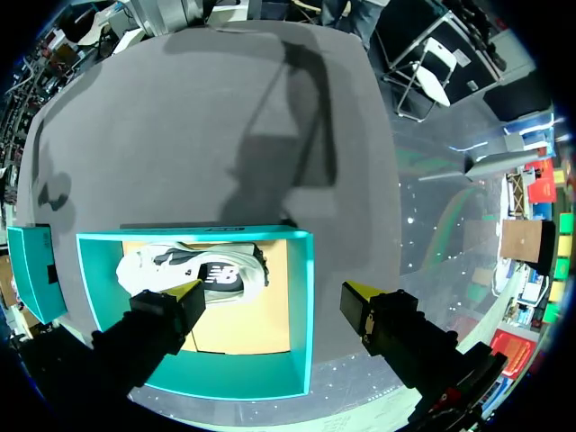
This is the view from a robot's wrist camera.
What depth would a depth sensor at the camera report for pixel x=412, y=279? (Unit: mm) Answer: 1282
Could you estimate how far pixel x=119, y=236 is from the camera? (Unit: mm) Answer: 185
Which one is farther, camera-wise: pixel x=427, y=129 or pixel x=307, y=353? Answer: pixel x=427, y=129
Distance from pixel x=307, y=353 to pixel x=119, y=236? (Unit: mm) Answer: 310
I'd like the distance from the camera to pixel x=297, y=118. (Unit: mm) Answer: 363
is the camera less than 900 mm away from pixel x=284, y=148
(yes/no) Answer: yes
